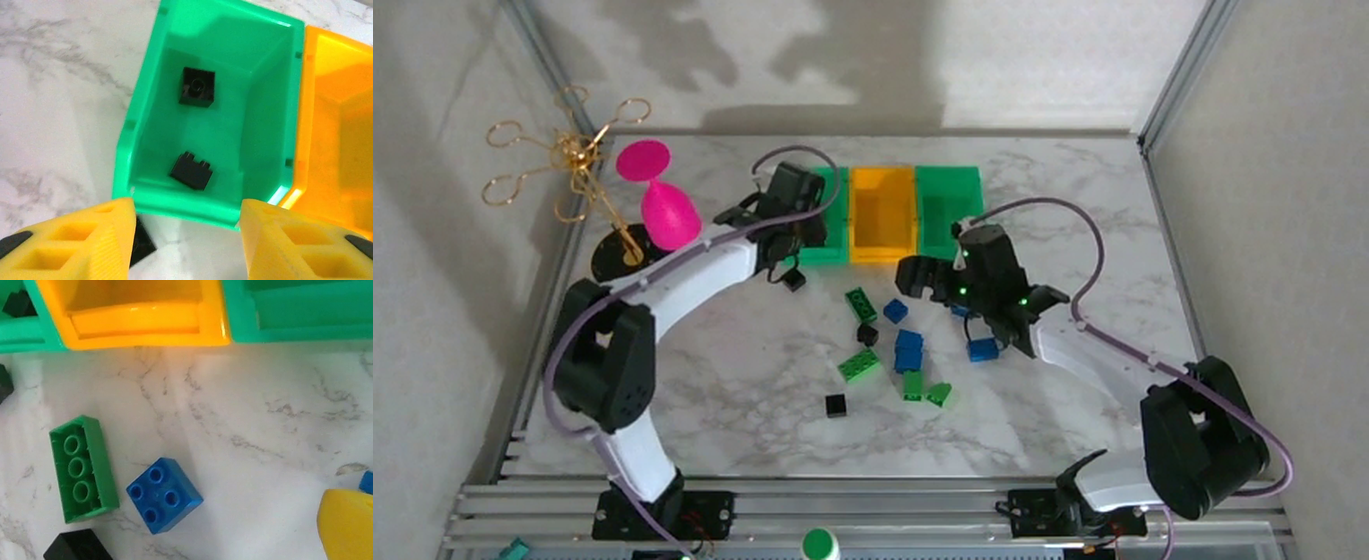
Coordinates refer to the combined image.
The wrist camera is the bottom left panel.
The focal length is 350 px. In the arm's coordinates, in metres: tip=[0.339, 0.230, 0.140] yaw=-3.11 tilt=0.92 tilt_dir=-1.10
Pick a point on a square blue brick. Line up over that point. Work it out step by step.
Square blue brick: at (164, 495)
Spot straight below the gripper: (255, 507)
Error right in the picture ≈ -0.044 m
Error up in the picture ≈ 0.006 m
Picture right, in the arm's axes = (cos(yaw), sin(yaw)) = (cos(-3.11), sin(-3.11)) = (-1.000, -0.032)
Picture up, in the arm's axes = (-sin(yaw), cos(yaw)) = (0.032, -1.000)
Move = error right × picture right + error up × picture up = -0.044 × (-1.000, -0.032) + 0.006 × (0.032, -1.000) = (0.044, -0.005) m
New position = tip + move = (0.339, 0.230) + (0.044, -0.005) = (0.383, 0.225) m
Length of the move = √(0.044² + (-0.005)²) = 0.044 m
Already lined up (within 0.02 m)? 0.044 ≥ 0.02, so no
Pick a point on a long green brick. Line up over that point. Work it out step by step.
Long green brick: at (83, 468)
Spot straight below the gripper: (255, 507)
Error right in the picture ≈ -0.102 m
Error up in the picture ≈ 0.023 m
Picture right, in the arm's axes = (cos(yaw), sin(yaw)) = (cos(-3.11), sin(-3.11)) = (-1.000, -0.032)
Picture up, in the arm's axes = (-sin(yaw), cos(yaw)) = (0.032, -1.000)
Move = error right × picture right + error up × picture up = -0.102 × (-1.000, -0.032) + 0.023 × (0.032, -1.000) = (0.103, -0.020) m
New position = tip + move = (0.339, 0.230) + (0.103, -0.020) = (0.442, 0.210) m
Length of the move = √(0.103² + (-0.020)²) = 0.105 m
Already lined up (within 0.02 m)? 0.105 ≥ 0.02, so no
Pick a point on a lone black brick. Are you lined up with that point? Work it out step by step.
Lone black brick: at (81, 555)
Spot straight below the gripper: (255, 507)
Error right in the picture ≈ -0.100 m
Error up in the picture ≈ -0.027 m
Picture right, in the arm's axes = (cos(yaw), sin(yaw)) = (cos(-3.11), sin(-3.11)) = (-1.000, -0.032)
Picture up, in the arm's axes = (-sin(yaw), cos(yaw)) = (0.032, -1.000)
Move = error right × picture right + error up × picture up = -0.100 × (-1.000, -0.032) + (-0.027) × (0.032, -1.000) = (0.099, 0.030) m
New position = tip + move = (0.339, 0.230) + (0.099, 0.030) = (0.438, 0.260) m
Length of the move = √(0.099² + 0.030²) = 0.103 m
Lined up (within 0.02 m)? 0.103 ≥ 0.02, so no
